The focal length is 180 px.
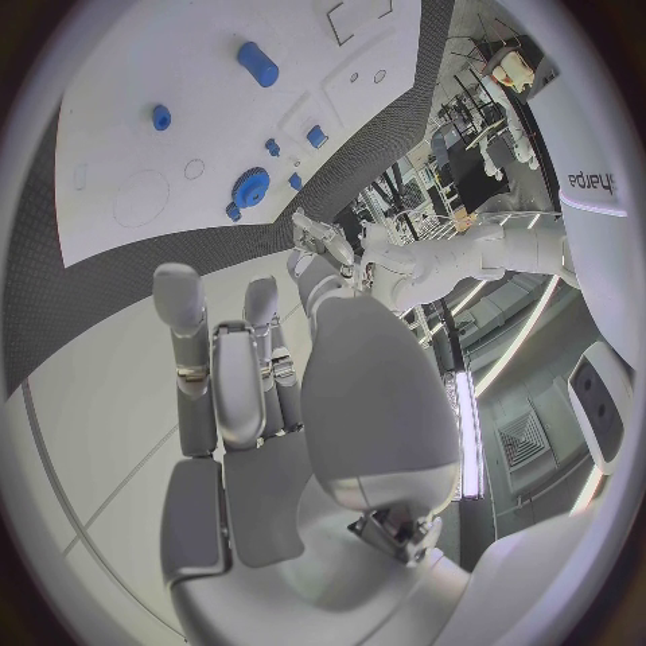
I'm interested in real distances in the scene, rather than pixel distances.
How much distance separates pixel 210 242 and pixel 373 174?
565 millimetres

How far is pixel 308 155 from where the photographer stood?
0.871 ft

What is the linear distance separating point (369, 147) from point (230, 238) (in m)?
0.371

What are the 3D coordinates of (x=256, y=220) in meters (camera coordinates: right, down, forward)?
(-0.128, -0.176, 0.352)

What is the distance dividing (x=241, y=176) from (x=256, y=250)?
304 mm

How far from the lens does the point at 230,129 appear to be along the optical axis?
5.41 inches

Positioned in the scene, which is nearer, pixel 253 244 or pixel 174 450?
pixel 253 244

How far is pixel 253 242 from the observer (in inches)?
17.43

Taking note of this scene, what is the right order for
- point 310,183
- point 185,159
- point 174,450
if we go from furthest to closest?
point 174,450
point 310,183
point 185,159

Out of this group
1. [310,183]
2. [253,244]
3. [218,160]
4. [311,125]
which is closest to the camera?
[218,160]

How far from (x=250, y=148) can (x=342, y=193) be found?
17.27 inches

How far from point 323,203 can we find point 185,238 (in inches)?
16.99

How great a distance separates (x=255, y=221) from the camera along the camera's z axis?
0.354 meters

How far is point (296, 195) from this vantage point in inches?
14.97

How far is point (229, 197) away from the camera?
23.0 centimetres

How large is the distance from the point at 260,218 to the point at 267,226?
6.1 cm

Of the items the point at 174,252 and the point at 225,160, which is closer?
the point at 225,160

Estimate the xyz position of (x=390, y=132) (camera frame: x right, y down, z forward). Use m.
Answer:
(0.184, -0.379, 0.336)

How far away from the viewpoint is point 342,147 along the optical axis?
304 millimetres

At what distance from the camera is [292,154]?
0.788 feet

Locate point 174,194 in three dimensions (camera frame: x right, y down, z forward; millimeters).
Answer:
(-163, -118, 151)

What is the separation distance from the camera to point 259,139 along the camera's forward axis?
175 millimetres

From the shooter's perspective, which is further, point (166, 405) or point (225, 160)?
point (166, 405)
